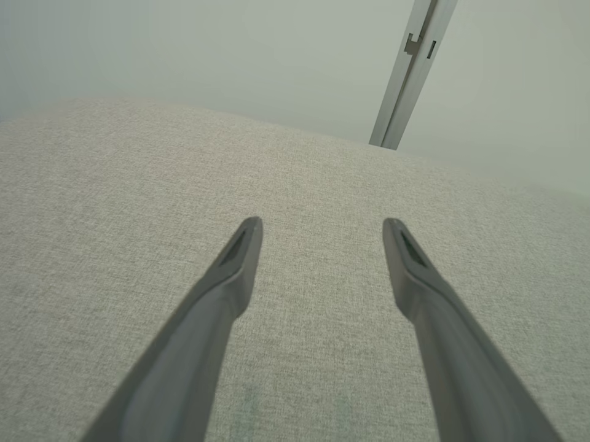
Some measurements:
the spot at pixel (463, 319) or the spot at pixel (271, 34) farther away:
The spot at pixel (271, 34).
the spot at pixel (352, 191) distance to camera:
31cm.
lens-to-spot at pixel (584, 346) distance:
20cm.
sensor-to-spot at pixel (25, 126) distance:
33cm.
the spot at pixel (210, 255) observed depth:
22cm.
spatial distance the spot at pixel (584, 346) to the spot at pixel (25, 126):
56cm.
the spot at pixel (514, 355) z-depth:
19cm.
